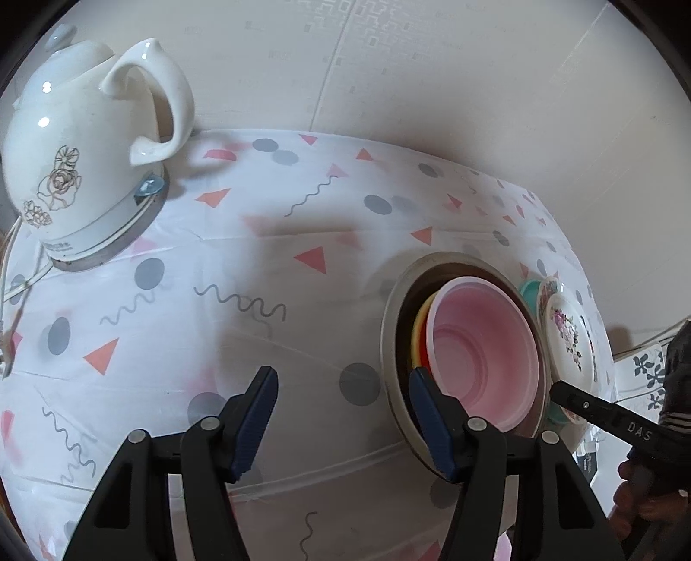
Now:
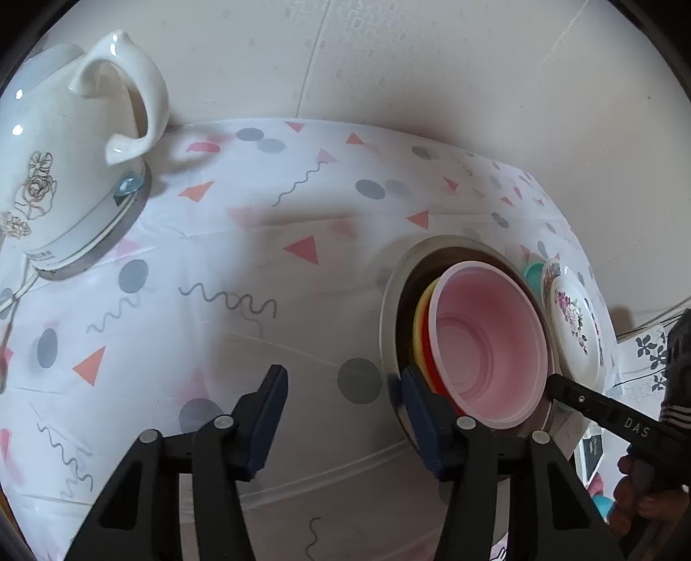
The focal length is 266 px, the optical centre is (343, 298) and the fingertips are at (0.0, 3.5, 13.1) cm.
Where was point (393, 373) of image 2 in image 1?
[392, 378]
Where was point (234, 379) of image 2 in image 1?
[242, 376]
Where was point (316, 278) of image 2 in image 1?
[323, 286]
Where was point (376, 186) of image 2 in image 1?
[383, 202]
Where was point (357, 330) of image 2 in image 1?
[359, 337]
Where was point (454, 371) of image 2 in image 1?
[449, 379]
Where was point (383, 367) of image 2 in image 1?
[383, 373]
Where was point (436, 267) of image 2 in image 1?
[436, 281]
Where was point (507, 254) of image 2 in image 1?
[505, 271]
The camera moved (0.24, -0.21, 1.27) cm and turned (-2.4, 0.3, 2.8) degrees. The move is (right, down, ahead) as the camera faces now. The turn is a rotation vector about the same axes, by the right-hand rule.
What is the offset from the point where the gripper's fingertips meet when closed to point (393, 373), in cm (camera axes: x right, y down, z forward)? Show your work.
In image 1: (392, 378)
Lens distortion: small
Without the rotation = (392, 378) rotated by (2.4, -0.3, -2.8) degrees = (394, 364)
Shift in y = 364 - 373 = -9 px, too small to triangulate
Estimated depth: about 11.6 cm
Right of the camera: about 2.3 cm
Down from the camera: about 3.4 cm
Offset = (right, down, depth) - fingertips = (2.3, 3.4, 11.6) - (0.0, 3.5, 13.1) = (2.3, -0.1, -1.5) cm
Between the fingers? maybe
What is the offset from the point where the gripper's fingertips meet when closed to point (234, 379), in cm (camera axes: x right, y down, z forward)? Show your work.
In image 1: (242, 376)
Lens distortion: too large to triangulate
Estimated depth: about 13.9 cm
Right of the camera: about -6.3 cm
Down from the camera: about 4.6 cm
Offset = (right, down, depth) - fingertips = (-6.3, 4.6, 13.9) - (0.0, 3.5, 13.1) = (-6.3, 1.1, 0.8) cm
Between the fingers? no
